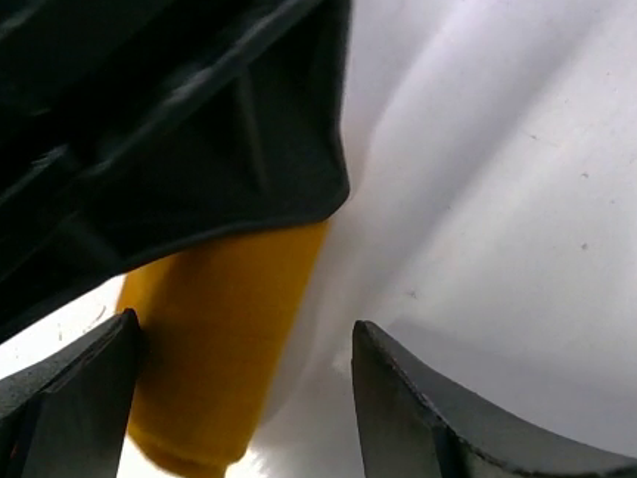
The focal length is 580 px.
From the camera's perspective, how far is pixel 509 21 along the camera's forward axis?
173 mm

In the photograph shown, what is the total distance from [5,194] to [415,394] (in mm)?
69

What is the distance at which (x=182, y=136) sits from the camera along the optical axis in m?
0.10

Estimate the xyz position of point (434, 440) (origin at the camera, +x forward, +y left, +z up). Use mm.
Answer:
(79, -16, -27)

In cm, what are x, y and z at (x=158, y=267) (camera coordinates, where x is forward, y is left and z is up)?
(14.6, 4.1, -0.7)

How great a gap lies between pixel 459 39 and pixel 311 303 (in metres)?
0.09

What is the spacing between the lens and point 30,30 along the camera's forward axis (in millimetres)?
63

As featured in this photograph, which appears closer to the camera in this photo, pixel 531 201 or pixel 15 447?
pixel 15 447

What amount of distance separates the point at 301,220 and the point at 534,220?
0.207 ft

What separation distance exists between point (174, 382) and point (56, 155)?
0.08 metres

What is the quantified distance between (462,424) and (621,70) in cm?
12.0

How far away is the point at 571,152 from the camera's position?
0.525ft

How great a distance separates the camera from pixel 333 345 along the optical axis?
169 mm

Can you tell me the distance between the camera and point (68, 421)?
9.4 cm

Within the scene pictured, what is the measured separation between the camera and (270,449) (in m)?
0.17

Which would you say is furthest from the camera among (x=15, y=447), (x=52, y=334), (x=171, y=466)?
(x=52, y=334)

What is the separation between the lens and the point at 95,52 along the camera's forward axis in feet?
0.23

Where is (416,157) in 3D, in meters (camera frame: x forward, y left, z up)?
(0.173, -0.028, 0.024)

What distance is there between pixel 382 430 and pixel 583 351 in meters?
0.07

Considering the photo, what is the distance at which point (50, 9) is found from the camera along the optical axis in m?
0.06

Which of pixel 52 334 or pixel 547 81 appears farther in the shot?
pixel 52 334

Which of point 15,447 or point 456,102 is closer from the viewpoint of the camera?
point 15,447

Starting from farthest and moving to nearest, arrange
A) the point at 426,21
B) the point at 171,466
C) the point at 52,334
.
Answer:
the point at 52,334 > the point at 426,21 > the point at 171,466
